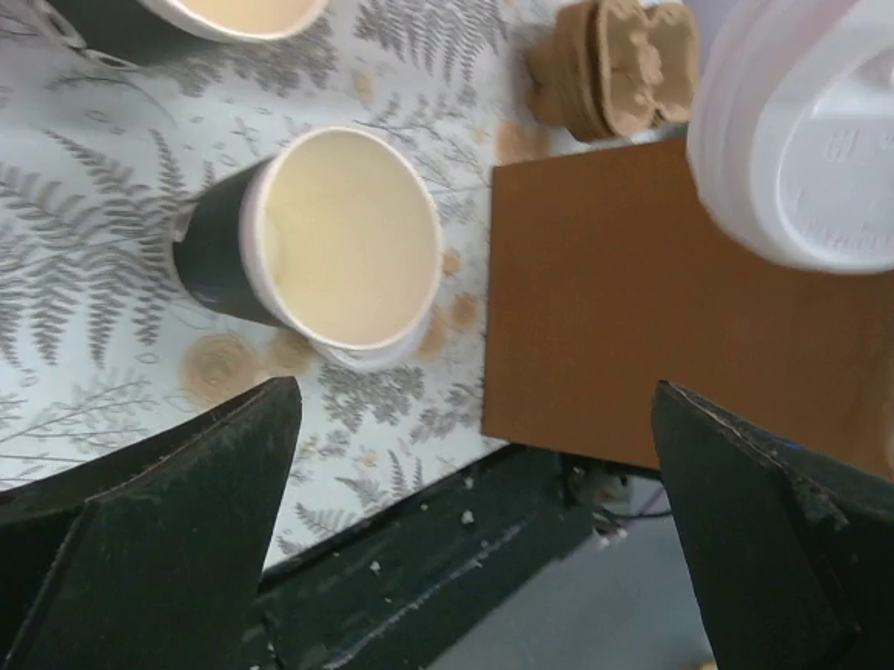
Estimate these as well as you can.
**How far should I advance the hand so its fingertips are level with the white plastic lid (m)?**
0.033

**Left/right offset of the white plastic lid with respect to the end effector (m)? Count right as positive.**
+0.078

